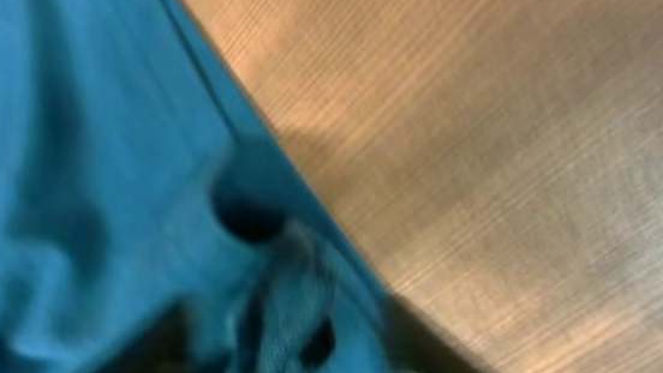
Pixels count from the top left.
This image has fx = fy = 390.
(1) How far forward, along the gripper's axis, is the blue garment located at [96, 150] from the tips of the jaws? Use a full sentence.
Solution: Along the tool axis, the blue garment located at [96, 150] sits beyond the tool tip by 90 millimetres.
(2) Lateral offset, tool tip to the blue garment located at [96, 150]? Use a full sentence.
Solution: The sideways correction needed to align the end effector with the blue garment located at [96, 150] is 90 millimetres left.
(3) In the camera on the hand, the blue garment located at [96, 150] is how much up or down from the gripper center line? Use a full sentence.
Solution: In the wrist camera image, the vertical offset of the blue garment located at [96, 150] from the gripper's pointing line is 6 millimetres up.
